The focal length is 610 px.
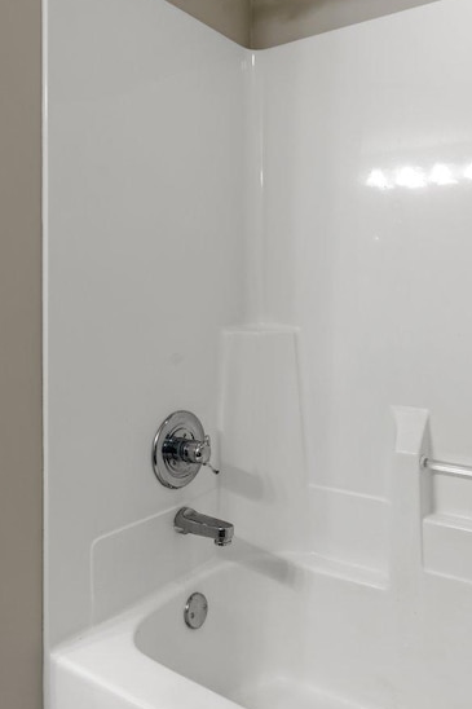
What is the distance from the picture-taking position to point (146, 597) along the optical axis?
1.58 m

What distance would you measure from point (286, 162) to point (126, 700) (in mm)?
1422

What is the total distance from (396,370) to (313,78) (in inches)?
35.2

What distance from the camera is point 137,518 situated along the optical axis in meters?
1.56

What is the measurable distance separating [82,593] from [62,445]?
338mm

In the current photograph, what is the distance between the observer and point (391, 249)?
1631mm

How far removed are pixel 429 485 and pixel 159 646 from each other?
30.5 inches

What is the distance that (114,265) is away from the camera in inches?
57.7

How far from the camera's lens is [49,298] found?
1325 millimetres

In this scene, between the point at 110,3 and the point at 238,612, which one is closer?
the point at 110,3

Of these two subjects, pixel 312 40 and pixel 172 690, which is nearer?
pixel 172 690

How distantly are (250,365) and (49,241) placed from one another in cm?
74

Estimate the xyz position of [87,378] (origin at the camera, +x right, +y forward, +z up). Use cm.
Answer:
(-33, 141, -5)

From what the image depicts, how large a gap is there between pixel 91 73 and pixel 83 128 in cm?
13

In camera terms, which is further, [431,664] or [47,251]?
[431,664]

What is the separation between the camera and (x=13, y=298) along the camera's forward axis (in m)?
1.27

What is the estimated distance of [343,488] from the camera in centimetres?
175

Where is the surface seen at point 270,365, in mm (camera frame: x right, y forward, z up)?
(108, 1840, -29)

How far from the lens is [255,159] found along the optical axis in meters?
1.88

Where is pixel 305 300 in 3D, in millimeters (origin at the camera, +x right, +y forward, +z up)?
(211, 1807, 164)

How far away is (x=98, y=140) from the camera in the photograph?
1.41 m
